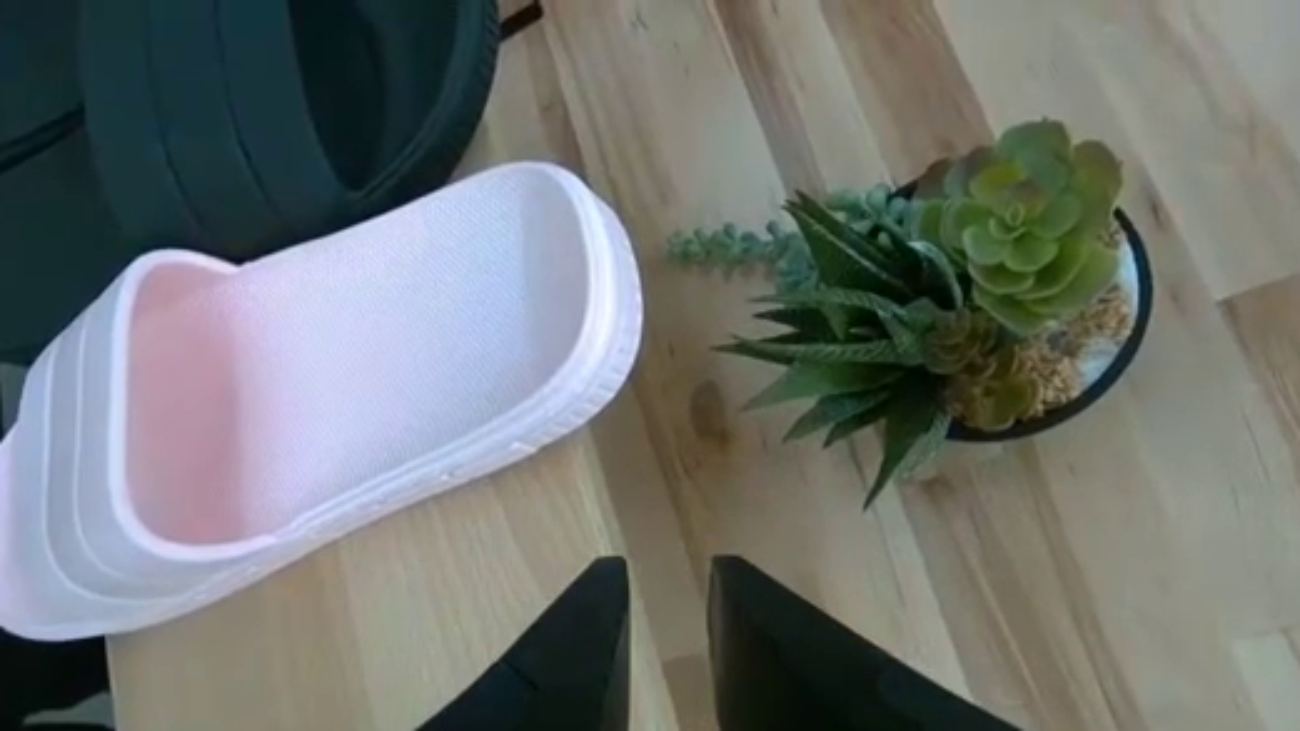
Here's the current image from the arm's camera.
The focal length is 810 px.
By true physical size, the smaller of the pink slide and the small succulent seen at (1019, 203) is the small succulent.
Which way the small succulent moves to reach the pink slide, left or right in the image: left.
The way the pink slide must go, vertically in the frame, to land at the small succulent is up.
